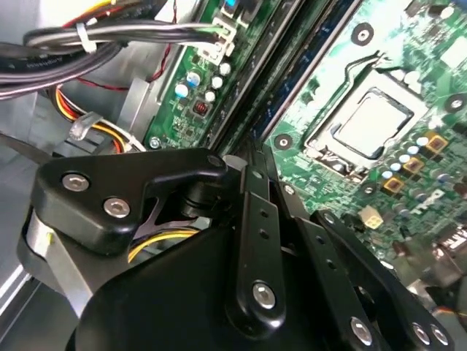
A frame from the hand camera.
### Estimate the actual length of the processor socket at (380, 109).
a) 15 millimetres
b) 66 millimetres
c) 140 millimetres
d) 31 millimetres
b)

